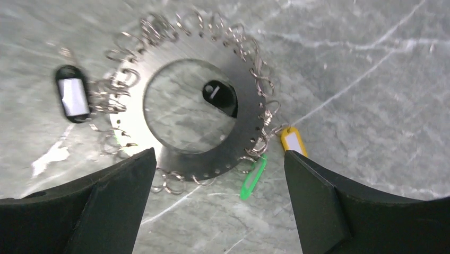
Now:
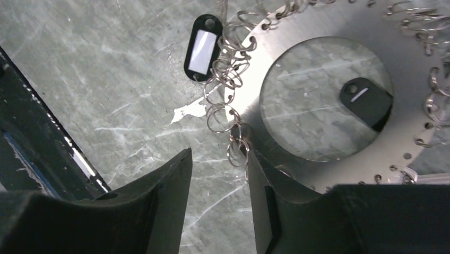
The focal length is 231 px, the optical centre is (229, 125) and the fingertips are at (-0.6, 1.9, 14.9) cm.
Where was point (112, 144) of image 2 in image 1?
out of view
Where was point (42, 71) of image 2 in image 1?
out of view
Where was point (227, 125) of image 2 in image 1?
[94, 156]
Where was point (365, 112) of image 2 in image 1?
[223, 105]
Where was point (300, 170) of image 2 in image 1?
[192, 164]
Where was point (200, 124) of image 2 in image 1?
[66, 166]
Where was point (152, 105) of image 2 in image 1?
[5, 167]
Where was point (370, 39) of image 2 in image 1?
[209, 57]
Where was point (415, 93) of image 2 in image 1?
[247, 85]
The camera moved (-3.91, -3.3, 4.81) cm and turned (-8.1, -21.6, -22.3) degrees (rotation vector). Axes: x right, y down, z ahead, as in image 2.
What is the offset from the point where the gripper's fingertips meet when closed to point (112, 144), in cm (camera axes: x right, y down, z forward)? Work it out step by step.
In image 1: out of view, so can't triangulate
Depth by eye: about 21.8 cm
Right of the camera = (x - centre x) * depth / focal length = (112 - 229) * 21.8 / 231 = -11.0 cm
Down from the camera = (y - centre y) * depth / focal length = (144 - 125) * 21.8 / 231 = 1.8 cm
From the fingertips = (right, down, depth) - fingertips = (-11.0, 1.8, 21.8) - (-0.6, 1.9, 14.9) = (-10.4, -0.1, 6.9) cm
Is that point where the fingertips would close? no
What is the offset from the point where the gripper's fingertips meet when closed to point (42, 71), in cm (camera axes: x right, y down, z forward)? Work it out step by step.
In image 1: out of view, so can't triangulate
Depth by eye: about 21.7 cm
Right of the camera: about -17.8 cm
Down from the camera: about -5.2 cm
From the fingertips = (right, down, depth) - fingertips = (-17.8, -5.2, 21.7) - (-0.6, 1.9, 14.9) = (-17.2, -7.1, 6.8) cm
Is that point where the fingertips would close? no
